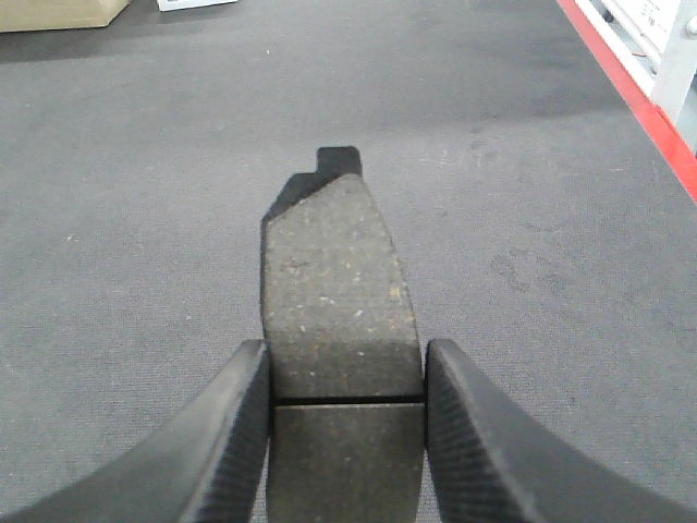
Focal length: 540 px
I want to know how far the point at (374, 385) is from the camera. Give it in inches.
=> 4.6 inches
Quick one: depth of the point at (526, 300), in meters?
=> 0.442 meters
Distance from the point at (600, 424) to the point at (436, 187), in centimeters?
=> 27.4 centimeters
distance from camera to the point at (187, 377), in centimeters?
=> 41.7 centimeters
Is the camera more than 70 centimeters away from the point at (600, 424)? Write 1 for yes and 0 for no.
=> 0
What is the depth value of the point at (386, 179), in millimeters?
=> 573 millimeters
